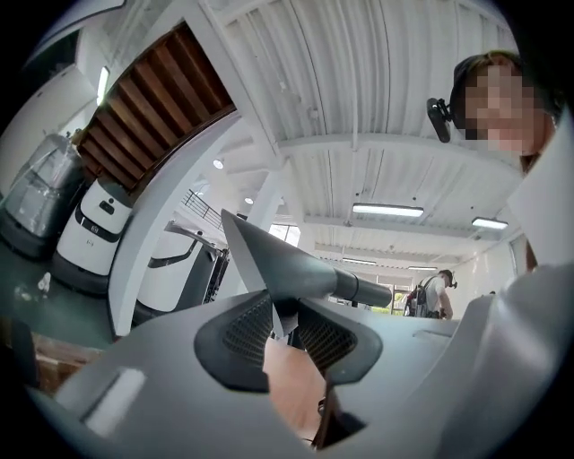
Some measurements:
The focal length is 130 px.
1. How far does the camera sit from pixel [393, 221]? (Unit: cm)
254.1 cm
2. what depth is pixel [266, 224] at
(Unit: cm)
158.7 cm
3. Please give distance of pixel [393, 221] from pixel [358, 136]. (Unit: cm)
218.8 cm
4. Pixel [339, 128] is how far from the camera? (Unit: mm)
1348 mm
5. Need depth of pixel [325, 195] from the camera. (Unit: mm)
2526 mm
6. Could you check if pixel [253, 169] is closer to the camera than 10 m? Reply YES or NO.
YES
